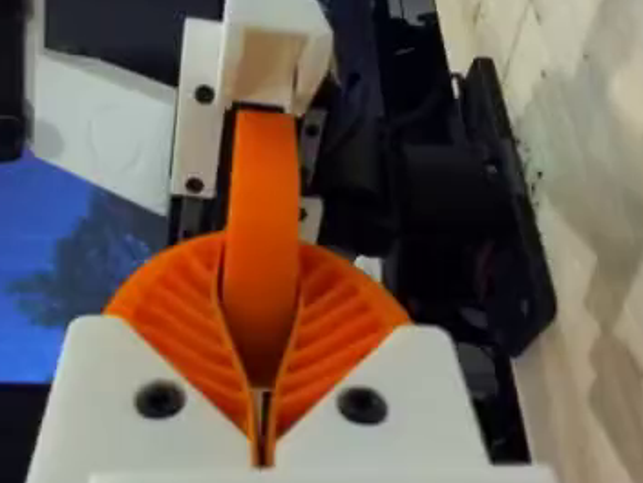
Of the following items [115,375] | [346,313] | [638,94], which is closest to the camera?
[115,375]

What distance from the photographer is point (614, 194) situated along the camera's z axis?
1.063 feet

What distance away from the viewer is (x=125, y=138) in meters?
0.299

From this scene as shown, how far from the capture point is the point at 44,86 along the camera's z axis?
0.305 metres

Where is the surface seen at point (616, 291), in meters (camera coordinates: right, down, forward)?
(0.132, 0.022, 0.321)

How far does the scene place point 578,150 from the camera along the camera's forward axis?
0.358 meters

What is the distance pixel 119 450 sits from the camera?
0.104m

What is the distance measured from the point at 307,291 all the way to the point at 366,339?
0.66 inches

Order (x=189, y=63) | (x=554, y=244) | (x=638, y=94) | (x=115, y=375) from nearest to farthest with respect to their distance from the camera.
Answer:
1. (x=115, y=375)
2. (x=189, y=63)
3. (x=638, y=94)
4. (x=554, y=244)

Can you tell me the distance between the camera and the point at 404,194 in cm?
39.5

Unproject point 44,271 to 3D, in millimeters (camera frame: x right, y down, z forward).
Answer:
(-820, 91, 1906)

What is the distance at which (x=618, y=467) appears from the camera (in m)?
0.318

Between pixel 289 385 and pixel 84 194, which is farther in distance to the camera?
pixel 84 194

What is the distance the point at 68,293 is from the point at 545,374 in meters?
1.742

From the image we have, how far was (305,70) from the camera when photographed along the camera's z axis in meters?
0.212

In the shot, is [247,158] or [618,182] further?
[618,182]

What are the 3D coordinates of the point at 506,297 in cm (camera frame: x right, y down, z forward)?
(10.5, 3.2, 40.4)

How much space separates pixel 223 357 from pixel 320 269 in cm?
3.0

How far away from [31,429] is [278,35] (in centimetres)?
152.0

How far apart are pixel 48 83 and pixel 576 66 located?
0.266 metres

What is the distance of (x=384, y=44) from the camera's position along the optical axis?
82.1cm

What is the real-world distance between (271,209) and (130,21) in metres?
2.338

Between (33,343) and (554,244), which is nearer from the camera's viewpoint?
(554,244)
